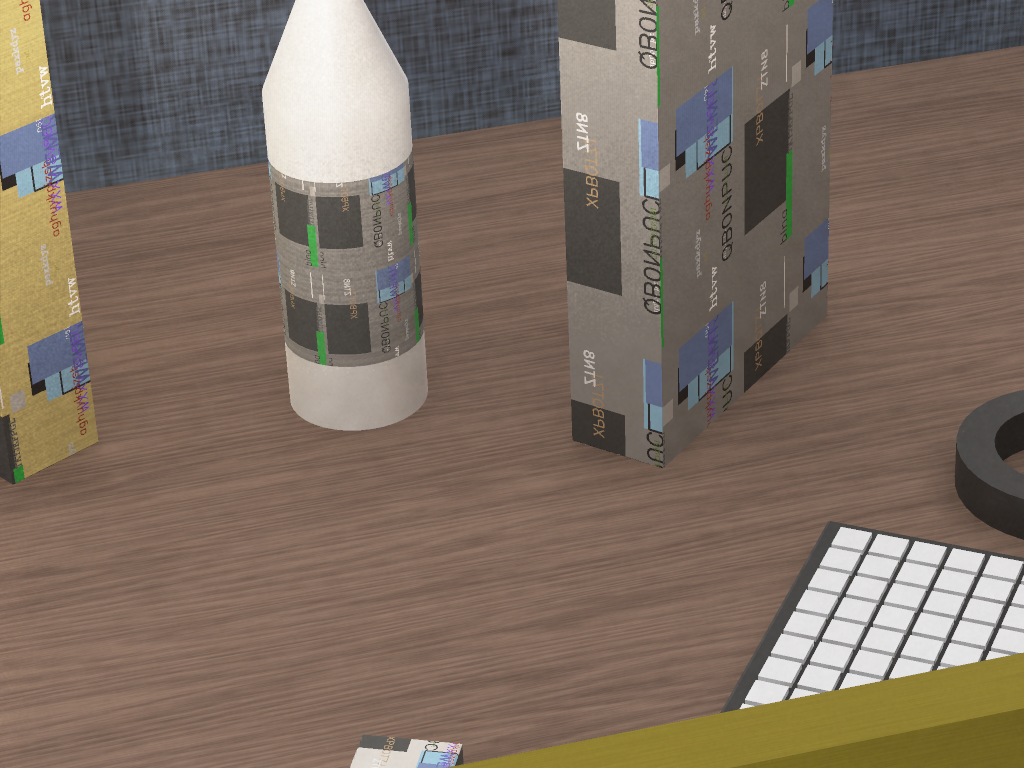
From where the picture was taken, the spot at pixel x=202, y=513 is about 1.5 metres away.
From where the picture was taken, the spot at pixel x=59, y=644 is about 1.4 metres away.
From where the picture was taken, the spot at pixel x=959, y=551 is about 1.4 metres away.
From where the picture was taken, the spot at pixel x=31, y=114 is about 1.5 metres away.
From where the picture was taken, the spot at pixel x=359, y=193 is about 1.5 metres away.
